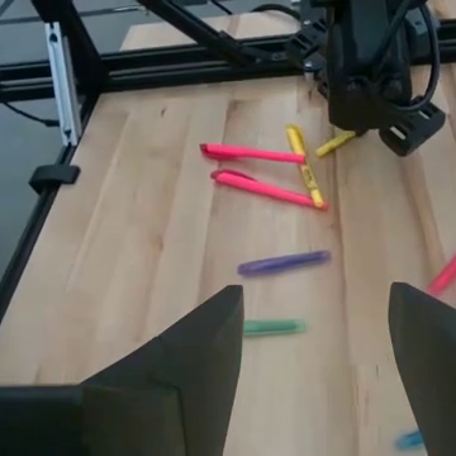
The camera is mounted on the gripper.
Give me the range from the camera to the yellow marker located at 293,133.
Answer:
489 millimeters
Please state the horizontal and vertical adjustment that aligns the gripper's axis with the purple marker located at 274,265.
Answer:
Left: 16 millimeters, down: 114 millimeters
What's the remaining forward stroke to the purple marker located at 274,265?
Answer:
262 millimeters
